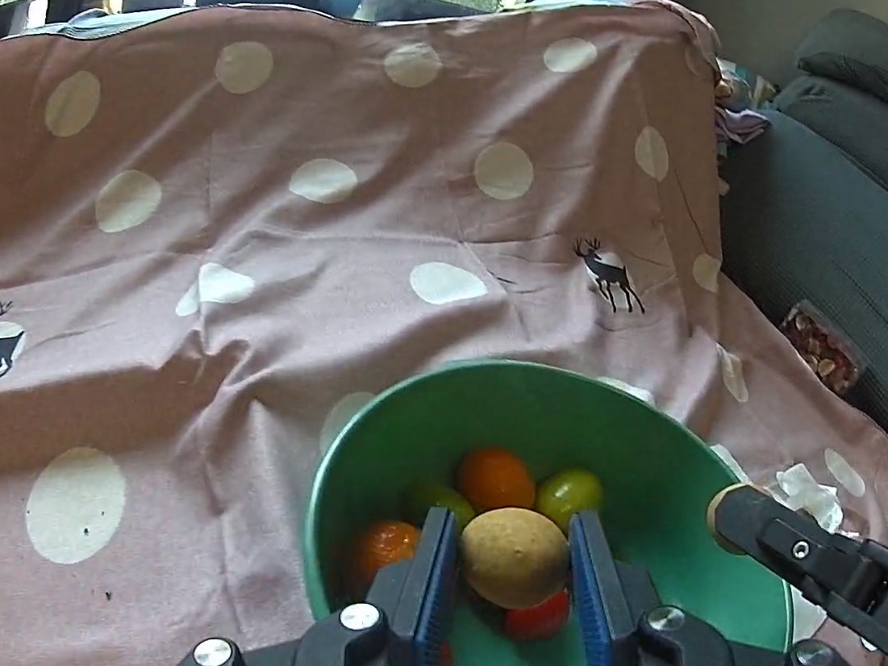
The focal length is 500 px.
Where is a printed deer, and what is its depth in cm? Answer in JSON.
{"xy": [605, 271], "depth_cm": 50.9}
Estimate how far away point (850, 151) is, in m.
0.636
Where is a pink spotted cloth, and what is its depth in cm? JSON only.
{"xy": [156, 253], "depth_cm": 30.7}
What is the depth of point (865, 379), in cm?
52.2
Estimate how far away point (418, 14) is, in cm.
100.1
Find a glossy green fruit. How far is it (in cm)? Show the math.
Pixel: (430, 493)
Opposite edges: (404, 503), (473, 508)
Size in pixels = √((473 − 404)² + (508 − 503)²) = 69 px
Physical size ≈ 3.3 cm
Depth = focal length × physical size ÷ size in pixels = 500 × 3.3 ÷ 69 = 23.9 cm
